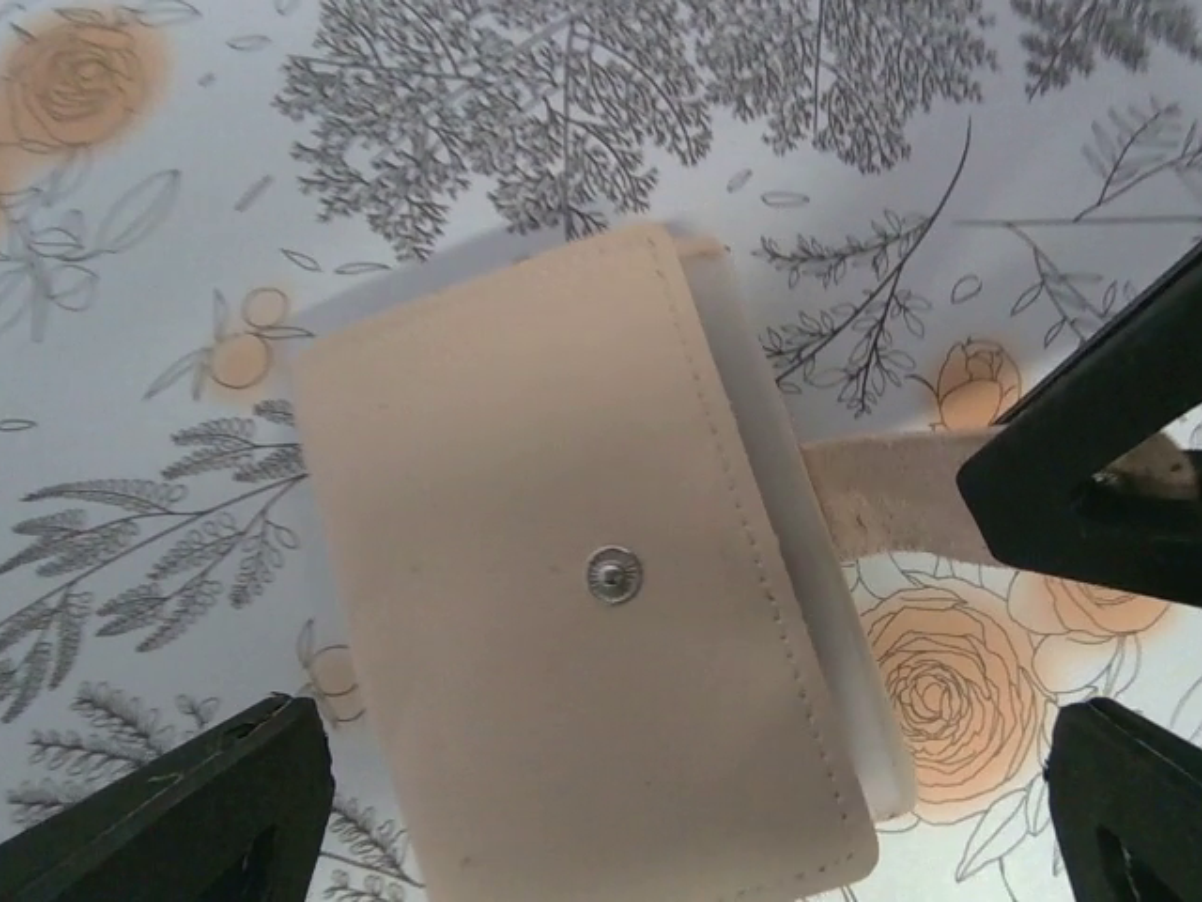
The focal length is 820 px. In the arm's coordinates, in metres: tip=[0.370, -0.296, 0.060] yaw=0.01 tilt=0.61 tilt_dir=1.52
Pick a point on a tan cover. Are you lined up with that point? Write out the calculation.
Tan cover: pixel (611, 737)
Spot straight below the gripper: (686, 709)
Offset right in the image ≈ -0.012 m
Offset up in the image ≈ -0.004 m
Image right, in the arm's axes = (cos(yaw), sin(yaw)) = (cos(0.01), sin(0.01)) = (1.000, 0.010)
Image up, in the arm's axes = (-sin(yaw), cos(yaw)) = (-0.010, 1.000)
Move = offset right · image right + offset up · image up = -0.012 · (1.000, 0.010) + (-0.004) · (-0.010, 1.000) = (-0.012, -0.004) m
Target = tip + move = (0.370, -0.296) + (-0.012, -0.004) = (0.358, -0.300) m
Length of the move = √((-0.012)² + (-0.004)²) = 0.013 m
Lined up (within 0.02 m)? 0.013 < 0.02, so yes
